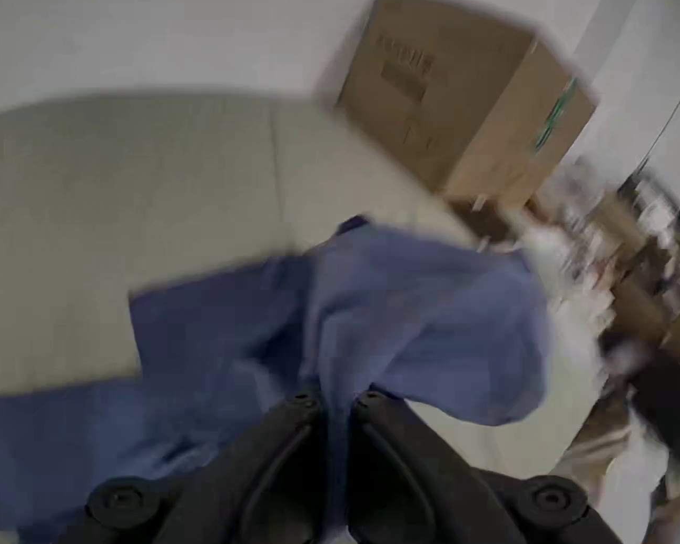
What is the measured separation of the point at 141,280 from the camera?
313mm

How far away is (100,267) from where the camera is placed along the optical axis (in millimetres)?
299

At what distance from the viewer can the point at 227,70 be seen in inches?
29.57

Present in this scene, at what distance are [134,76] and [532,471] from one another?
1264mm

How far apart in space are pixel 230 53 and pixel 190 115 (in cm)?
31.3

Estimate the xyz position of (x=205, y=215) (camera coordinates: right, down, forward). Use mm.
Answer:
(-201, -83, 412)

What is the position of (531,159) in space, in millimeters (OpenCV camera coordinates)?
(578, -331, 738)

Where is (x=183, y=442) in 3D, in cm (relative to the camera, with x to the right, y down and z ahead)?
(-12.8, 14.3, 20.0)

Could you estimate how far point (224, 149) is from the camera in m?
0.537

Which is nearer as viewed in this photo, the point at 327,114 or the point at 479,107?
the point at 479,107

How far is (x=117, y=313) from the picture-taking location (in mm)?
277

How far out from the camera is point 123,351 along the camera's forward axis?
0.838 feet

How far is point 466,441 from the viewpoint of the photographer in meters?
0.315

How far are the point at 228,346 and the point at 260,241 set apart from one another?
0.183m

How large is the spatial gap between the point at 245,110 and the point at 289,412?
2.611ft

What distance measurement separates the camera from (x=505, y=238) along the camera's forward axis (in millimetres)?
688

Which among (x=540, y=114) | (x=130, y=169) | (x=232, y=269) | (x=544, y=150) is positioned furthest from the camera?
(x=544, y=150)

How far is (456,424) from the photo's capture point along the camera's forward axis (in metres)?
0.327

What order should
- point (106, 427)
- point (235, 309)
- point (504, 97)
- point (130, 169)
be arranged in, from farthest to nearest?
point (504, 97) → point (130, 169) → point (235, 309) → point (106, 427)

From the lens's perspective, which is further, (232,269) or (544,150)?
(544,150)

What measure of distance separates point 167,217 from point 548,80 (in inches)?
33.08

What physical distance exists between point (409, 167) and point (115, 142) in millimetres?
697

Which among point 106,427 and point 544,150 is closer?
point 106,427
